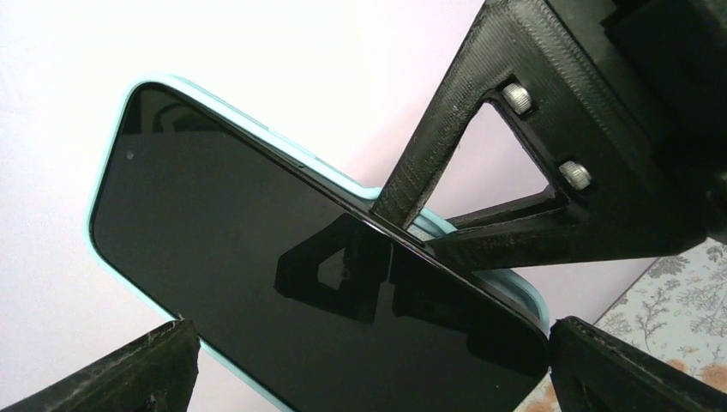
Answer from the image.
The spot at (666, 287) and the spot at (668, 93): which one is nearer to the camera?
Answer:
The spot at (668, 93)
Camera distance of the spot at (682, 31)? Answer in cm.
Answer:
About 6.2 cm
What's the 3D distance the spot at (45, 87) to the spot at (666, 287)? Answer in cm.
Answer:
About 77.5 cm
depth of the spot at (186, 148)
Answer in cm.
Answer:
About 11.2 cm
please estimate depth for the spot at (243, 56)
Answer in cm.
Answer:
About 36.3 cm
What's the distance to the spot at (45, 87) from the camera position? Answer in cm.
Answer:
About 31.6 cm
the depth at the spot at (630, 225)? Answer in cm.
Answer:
About 7.8 cm
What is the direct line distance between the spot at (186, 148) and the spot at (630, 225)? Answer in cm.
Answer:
About 11.7 cm
